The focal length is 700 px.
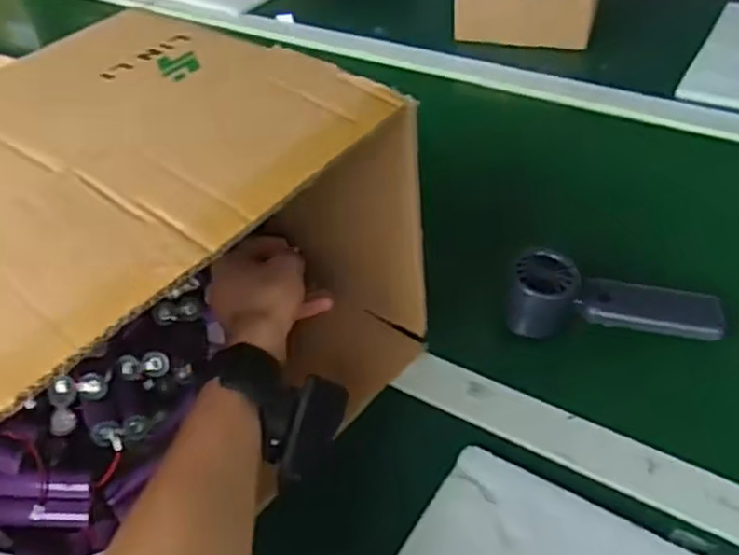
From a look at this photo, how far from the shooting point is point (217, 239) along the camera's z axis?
331 millimetres

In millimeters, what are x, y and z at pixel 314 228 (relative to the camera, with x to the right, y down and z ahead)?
(-43, -37, 541)

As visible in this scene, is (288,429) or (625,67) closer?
(288,429)

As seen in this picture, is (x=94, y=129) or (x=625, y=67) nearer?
(x=94, y=129)

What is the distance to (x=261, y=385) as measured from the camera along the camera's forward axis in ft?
1.39

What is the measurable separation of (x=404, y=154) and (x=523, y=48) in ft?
1.91

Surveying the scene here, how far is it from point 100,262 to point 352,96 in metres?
0.17

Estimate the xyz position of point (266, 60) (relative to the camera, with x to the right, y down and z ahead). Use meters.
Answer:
(-0.066, -0.138, 0.445)

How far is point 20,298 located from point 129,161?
0.10m

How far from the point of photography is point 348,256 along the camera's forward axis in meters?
0.54

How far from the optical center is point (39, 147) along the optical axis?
37.6 cm

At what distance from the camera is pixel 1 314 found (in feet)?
0.99

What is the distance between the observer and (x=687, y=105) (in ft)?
2.63

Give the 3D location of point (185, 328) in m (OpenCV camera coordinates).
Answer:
(-0.135, 0.038, 0.513)

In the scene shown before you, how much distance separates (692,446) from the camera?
3.789ft

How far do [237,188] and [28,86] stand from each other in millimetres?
176

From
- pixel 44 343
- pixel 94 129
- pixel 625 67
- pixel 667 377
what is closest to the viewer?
pixel 44 343

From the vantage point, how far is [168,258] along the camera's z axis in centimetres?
32.2

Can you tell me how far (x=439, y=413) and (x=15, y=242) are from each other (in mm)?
309

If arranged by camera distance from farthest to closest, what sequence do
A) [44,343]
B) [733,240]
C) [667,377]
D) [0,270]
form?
[667,377] > [733,240] > [0,270] > [44,343]

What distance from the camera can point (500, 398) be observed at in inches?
20.24

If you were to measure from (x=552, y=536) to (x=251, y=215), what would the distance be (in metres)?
0.26

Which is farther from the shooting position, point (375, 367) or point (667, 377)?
point (667, 377)
